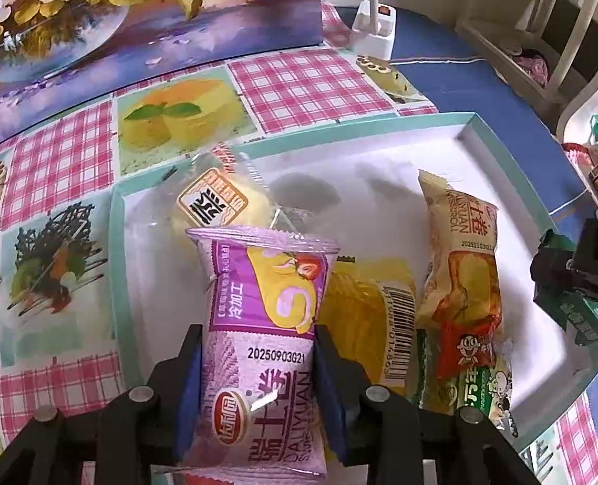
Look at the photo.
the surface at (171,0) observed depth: 22.7cm
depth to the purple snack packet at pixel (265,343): 9.8cm
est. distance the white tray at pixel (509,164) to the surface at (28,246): 38.7cm
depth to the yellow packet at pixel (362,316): 13.3cm
